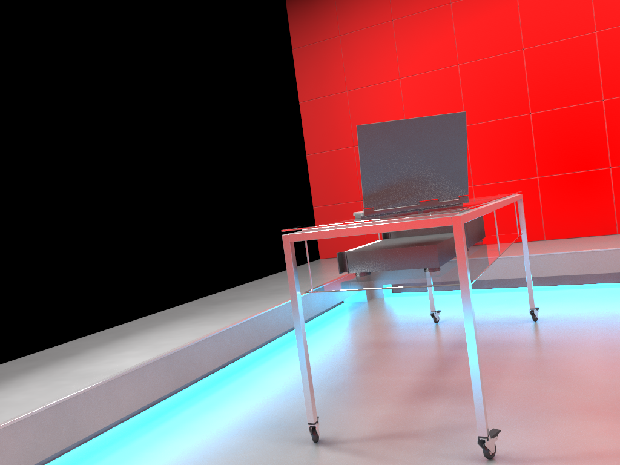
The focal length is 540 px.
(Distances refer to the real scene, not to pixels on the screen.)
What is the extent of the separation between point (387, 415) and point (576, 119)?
3.17 m

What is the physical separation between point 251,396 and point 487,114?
124 inches

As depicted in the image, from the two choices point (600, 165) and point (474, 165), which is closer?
point (600, 165)

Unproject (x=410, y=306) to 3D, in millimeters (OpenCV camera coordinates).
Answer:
(679, 500, 3616)

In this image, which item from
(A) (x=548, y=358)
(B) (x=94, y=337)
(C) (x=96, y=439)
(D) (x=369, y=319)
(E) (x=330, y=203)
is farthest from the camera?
(E) (x=330, y=203)

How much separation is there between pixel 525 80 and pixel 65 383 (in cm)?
382

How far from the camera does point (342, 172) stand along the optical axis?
16.3 ft

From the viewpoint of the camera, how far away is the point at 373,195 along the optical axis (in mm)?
1684

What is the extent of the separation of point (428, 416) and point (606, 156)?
3.06 metres

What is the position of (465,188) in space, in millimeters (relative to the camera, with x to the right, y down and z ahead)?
(494, -139, 1701)

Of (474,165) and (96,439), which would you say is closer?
(96,439)

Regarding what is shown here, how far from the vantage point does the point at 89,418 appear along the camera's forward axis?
1776 millimetres

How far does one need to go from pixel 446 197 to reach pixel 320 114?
3.46 metres

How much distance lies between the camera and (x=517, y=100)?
4.22 m

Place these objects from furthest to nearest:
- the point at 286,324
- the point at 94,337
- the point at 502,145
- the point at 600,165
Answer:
the point at 502,145 > the point at 600,165 > the point at 286,324 > the point at 94,337

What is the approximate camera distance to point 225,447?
1.78m

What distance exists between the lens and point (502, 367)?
219 centimetres

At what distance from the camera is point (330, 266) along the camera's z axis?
4.39 m

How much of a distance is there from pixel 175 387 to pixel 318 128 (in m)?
3.35

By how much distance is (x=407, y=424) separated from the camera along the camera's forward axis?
69.3 inches

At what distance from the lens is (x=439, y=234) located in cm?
219

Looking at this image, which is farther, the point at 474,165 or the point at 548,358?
the point at 474,165

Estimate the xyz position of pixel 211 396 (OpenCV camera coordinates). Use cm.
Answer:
(-42, 71, 231)
